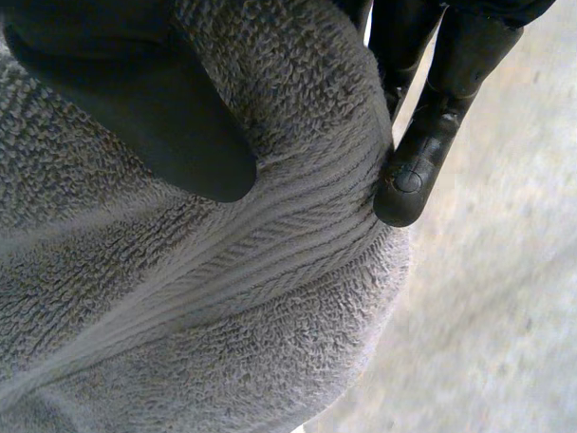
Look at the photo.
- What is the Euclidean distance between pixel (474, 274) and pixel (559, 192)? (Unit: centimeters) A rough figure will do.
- Straight line: 20 centimeters.
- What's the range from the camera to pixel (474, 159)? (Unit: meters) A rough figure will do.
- Maybe 0.72 meters.
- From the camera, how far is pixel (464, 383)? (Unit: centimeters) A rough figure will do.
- About 59 centimeters.
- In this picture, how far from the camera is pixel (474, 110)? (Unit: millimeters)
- Pixel (474, 110) sits about 754 millimeters away.
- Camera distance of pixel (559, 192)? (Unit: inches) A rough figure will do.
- Estimated at 25 inches.
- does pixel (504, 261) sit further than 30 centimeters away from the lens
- Yes
